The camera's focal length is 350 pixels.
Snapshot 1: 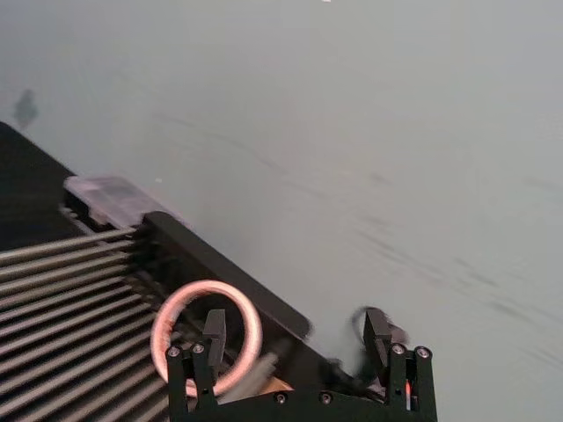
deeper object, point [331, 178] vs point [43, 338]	point [331, 178]
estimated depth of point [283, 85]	39.6cm
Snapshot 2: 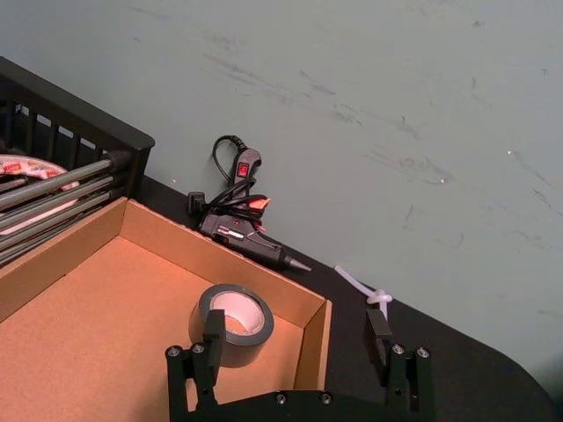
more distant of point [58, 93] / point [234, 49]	point [234, 49]
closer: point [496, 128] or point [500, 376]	point [496, 128]
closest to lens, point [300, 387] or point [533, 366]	point [300, 387]
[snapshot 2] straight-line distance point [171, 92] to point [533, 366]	53.5cm
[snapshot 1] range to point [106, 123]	54.7cm
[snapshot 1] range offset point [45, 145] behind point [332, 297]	23.4cm
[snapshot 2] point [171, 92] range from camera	37.5cm
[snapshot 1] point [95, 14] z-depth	52.3cm
